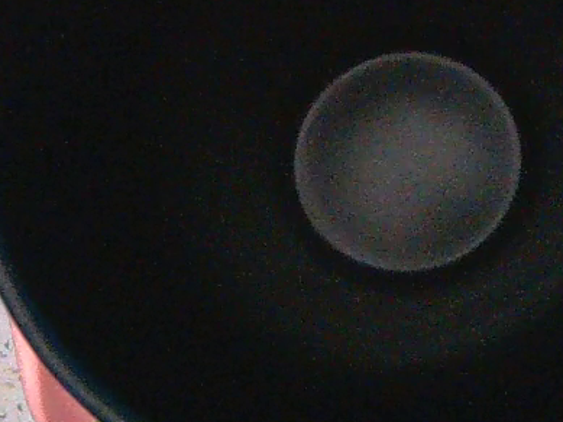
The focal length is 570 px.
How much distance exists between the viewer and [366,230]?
0.14 m

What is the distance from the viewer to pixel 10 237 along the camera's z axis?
0.211ft

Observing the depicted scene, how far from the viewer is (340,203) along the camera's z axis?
137mm

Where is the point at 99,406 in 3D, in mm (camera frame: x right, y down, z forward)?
(-18, 19, 56)

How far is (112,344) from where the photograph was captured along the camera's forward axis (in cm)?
6.5

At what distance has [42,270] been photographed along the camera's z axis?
2.58 inches

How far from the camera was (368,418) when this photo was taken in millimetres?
73

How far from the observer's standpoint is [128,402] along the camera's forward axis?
0.189 ft

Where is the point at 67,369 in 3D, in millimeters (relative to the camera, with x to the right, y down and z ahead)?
(-22, 16, 57)

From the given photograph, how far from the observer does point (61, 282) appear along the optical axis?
0.220ft

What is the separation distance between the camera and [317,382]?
8.2 cm
